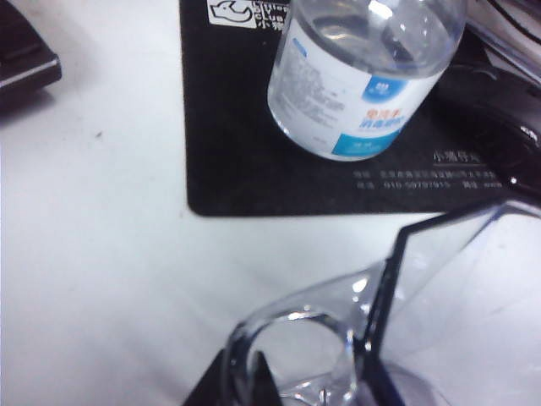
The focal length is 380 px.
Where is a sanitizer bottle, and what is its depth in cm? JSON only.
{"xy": [363, 71], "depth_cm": 16.8}
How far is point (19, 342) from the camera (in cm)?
14.2
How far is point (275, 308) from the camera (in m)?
0.170
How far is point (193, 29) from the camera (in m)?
0.257
